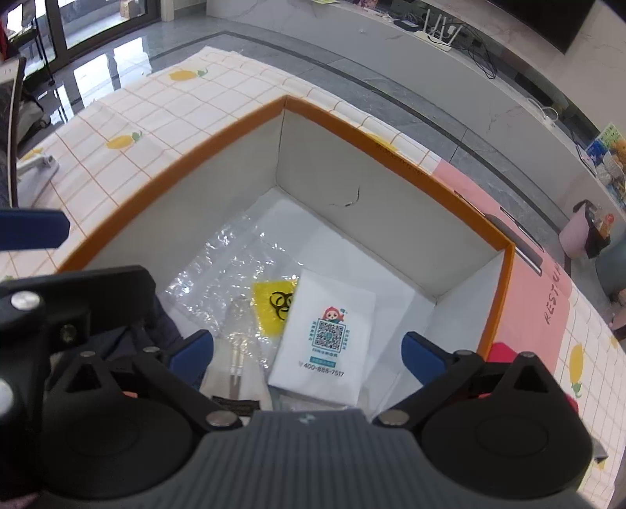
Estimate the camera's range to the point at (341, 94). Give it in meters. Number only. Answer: 1.115
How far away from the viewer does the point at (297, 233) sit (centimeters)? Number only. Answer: 27.3
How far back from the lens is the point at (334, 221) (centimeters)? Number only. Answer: 27.9
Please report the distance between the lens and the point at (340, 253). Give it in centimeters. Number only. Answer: 27.2
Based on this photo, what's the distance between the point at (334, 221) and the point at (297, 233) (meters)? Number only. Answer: 0.038
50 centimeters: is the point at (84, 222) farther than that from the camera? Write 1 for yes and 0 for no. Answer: 0
